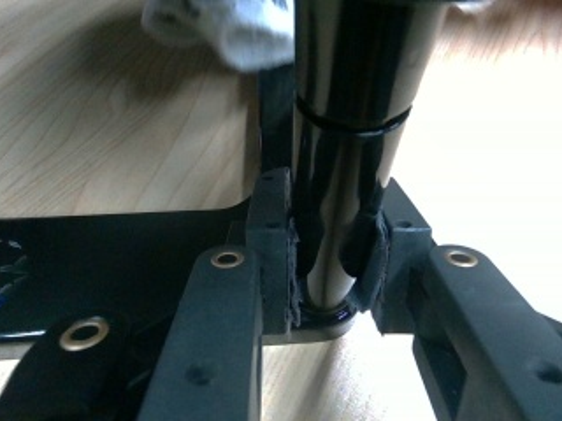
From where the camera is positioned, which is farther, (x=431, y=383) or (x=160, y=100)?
(x=160, y=100)

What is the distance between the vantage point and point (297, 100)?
2.46 inches

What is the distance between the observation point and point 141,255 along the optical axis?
0.108m

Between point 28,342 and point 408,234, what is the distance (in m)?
0.093

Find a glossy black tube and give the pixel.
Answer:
(346, 158)

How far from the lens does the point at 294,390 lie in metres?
0.100

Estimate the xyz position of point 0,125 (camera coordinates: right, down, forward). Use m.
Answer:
(-0.114, -0.035, 0.159)

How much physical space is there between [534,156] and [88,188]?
0.169m

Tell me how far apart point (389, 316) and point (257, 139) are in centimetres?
9.1

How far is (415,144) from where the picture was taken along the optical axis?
148mm

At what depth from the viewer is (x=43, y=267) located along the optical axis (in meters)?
0.107

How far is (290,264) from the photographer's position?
3.31 inches

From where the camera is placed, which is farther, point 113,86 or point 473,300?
point 113,86

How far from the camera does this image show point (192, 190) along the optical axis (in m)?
0.138

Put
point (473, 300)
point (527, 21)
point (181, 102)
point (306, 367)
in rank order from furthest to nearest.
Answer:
1. point (527, 21)
2. point (181, 102)
3. point (306, 367)
4. point (473, 300)

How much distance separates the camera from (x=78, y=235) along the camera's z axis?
11.4 cm

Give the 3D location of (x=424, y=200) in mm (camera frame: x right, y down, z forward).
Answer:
(51, -3, 133)
